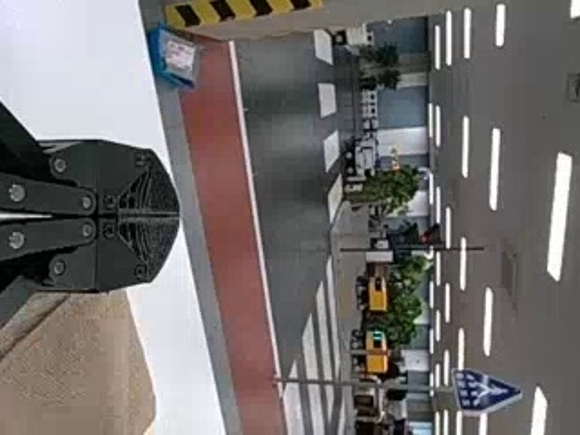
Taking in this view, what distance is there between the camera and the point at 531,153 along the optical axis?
4.375 metres

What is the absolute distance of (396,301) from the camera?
10.470 metres

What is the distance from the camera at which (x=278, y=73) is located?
4.110 metres

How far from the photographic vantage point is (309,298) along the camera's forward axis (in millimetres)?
5129

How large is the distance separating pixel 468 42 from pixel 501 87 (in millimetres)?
2495

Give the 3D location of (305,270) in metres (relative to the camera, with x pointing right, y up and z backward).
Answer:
(0.201, -0.679, -4.992)

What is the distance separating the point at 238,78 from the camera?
3.069 metres

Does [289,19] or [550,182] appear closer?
[289,19]

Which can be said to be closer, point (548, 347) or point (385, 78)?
point (548, 347)

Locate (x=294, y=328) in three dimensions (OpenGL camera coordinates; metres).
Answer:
(0.055, -1.245, -4.389)

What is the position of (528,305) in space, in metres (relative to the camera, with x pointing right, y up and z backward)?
(2.943, -1.088, -4.675)

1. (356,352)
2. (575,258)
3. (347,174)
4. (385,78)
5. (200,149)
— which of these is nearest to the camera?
(200,149)

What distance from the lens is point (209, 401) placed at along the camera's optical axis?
0.588 m

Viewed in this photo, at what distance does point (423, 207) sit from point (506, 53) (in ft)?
22.348

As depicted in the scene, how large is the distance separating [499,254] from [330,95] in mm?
4092

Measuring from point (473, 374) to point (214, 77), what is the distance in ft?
10.067

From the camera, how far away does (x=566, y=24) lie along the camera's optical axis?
3381 mm

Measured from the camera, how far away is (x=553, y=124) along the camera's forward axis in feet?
12.310

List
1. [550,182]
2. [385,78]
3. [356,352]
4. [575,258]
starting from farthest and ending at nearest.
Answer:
[385,78]
[356,352]
[550,182]
[575,258]

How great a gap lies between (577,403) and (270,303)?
2955 mm

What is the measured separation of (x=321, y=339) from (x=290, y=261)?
6.262 feet

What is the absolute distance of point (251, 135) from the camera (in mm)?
3338

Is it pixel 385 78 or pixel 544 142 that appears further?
pixel 385 78
